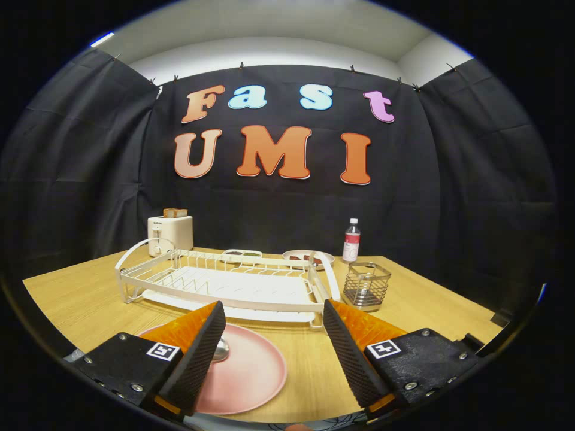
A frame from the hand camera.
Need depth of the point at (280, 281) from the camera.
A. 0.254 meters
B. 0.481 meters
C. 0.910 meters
B

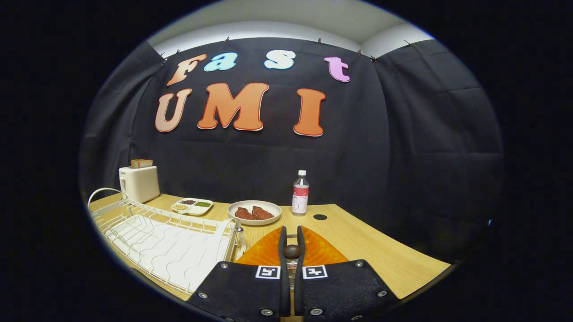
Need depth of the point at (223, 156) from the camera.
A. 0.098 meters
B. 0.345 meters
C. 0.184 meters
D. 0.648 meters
D

